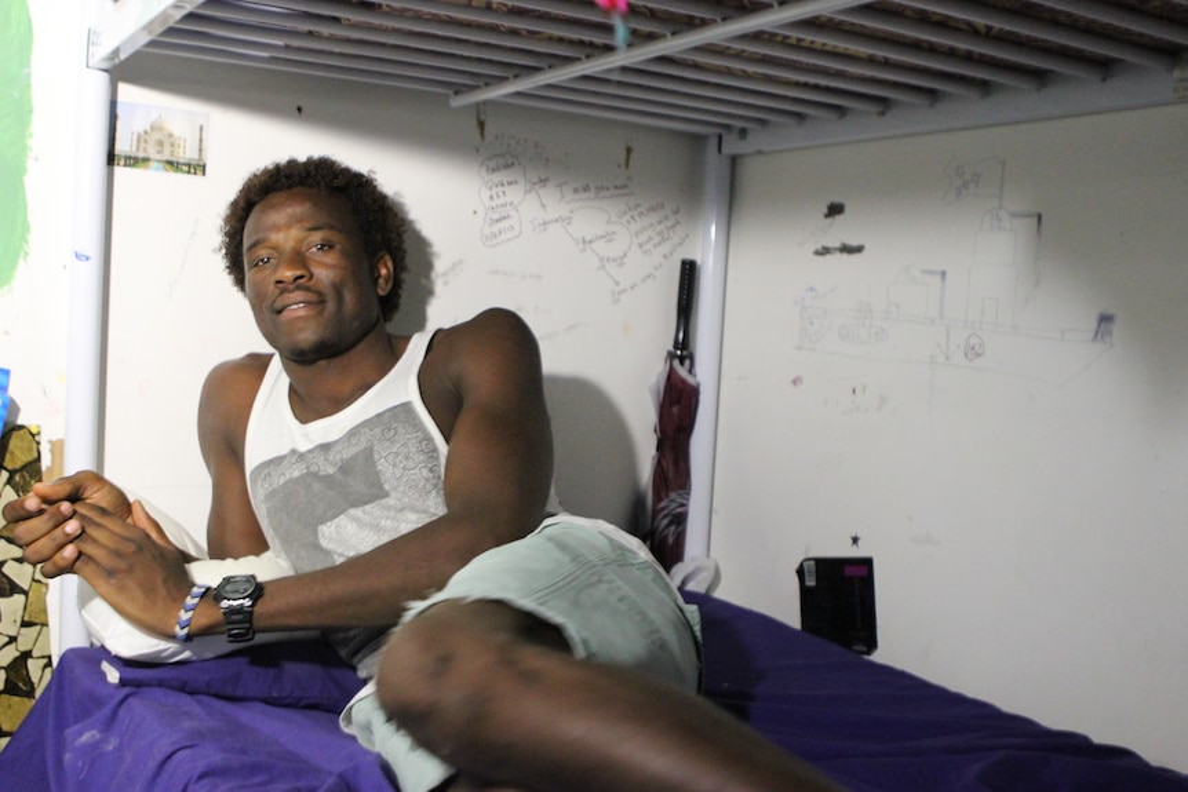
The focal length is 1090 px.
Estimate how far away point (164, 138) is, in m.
1.593
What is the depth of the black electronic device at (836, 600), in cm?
177.1
